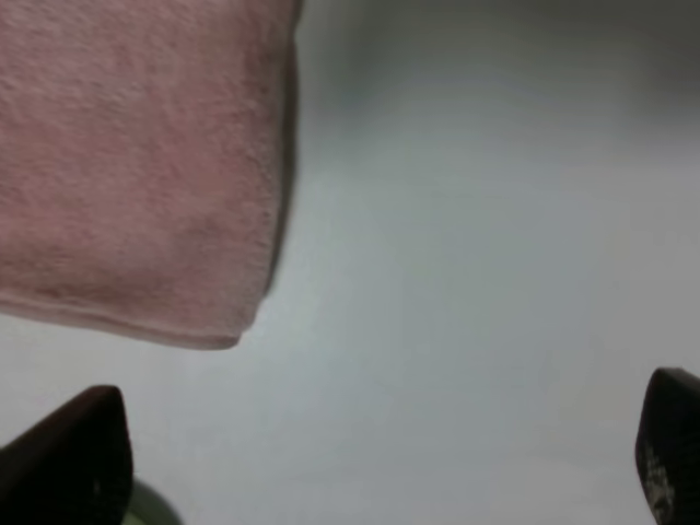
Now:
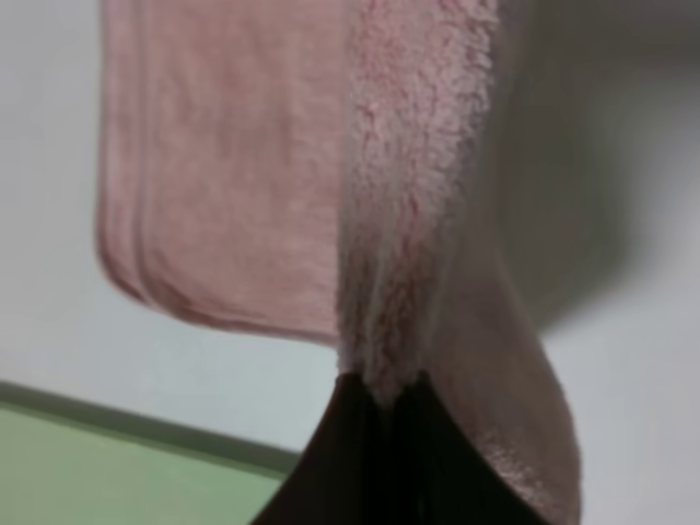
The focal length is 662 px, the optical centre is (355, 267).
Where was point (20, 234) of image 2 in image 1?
out of view
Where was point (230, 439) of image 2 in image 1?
out of view
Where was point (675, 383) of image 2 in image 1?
[481, 426]
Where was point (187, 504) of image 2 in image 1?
out of view
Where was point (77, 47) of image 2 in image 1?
out of view
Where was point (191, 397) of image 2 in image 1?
out of view
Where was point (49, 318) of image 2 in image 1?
out of view
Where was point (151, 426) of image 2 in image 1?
out of view
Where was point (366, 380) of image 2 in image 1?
moved
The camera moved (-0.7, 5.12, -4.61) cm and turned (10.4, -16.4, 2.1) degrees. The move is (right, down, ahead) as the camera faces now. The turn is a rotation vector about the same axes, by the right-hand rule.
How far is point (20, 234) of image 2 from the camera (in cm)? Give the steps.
Same point in image 1: out of view, so can't triangulate
Estimated depth ≈ 32.2 cm
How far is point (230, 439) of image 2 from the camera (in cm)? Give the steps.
Same point in image 1: out of view, so can't triangulate
Estimated depth ≈ 30.8 cm
